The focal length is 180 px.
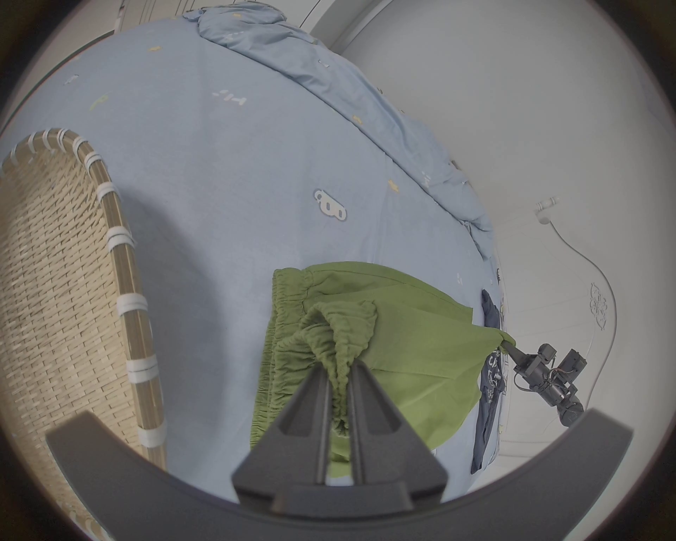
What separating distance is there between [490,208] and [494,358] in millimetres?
1184

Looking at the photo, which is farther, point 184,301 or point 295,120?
point 295,120

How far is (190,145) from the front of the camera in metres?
0.13

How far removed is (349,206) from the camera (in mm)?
246

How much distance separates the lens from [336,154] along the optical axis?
26.5 centimetres

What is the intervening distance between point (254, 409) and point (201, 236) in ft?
0.48

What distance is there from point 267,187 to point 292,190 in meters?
0.03

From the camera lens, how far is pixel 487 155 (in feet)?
3.39

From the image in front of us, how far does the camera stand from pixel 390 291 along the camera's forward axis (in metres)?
0.21

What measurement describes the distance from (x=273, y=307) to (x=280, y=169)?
0.16 m

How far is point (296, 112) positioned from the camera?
24.2 centimetres

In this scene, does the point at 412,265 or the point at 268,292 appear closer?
the point at 268,292

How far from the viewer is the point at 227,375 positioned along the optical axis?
113 millimetres

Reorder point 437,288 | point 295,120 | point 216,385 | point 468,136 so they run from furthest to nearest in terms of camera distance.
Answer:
1. point 468,136
2. point 437,288
3. point 295,120
4. point 216,385

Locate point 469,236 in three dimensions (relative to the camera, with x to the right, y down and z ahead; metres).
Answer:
(0.550, -0.141, 0.651)

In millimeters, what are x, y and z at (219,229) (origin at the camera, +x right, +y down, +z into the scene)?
(-102, -35, 138)

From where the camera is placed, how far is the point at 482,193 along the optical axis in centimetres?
125.6

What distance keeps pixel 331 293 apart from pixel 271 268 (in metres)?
0.06

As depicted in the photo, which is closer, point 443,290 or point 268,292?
point 268,292

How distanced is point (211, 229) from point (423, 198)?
474mm

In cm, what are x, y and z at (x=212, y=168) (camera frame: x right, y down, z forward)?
(-12.5, -10.2, 14.4)

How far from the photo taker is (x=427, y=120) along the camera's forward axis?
1.00 m

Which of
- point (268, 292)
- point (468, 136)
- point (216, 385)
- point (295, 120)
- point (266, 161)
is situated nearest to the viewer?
point (216, 385)
